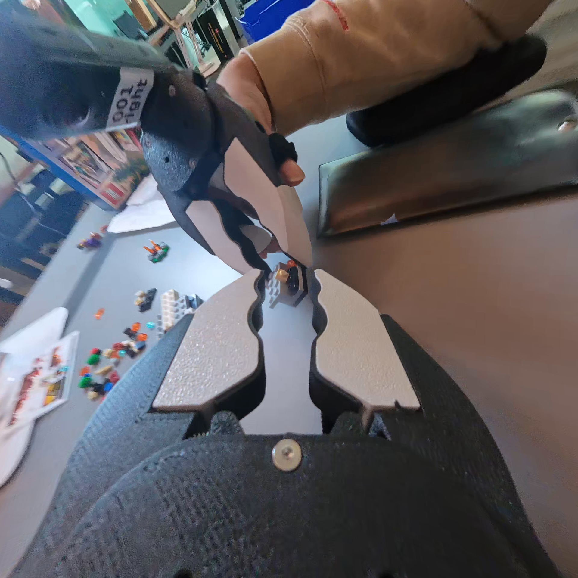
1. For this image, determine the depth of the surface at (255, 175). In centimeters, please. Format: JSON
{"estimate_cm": 15.3}
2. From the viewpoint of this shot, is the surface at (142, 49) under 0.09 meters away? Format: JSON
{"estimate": false}
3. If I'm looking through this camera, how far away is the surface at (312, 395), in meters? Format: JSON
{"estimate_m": 0.077}
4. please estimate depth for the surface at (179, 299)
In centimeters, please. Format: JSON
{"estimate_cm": 25.3}
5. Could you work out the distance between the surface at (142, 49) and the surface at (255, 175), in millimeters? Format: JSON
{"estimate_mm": 102}
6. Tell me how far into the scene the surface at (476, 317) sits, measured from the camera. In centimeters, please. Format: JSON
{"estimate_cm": 15.7}
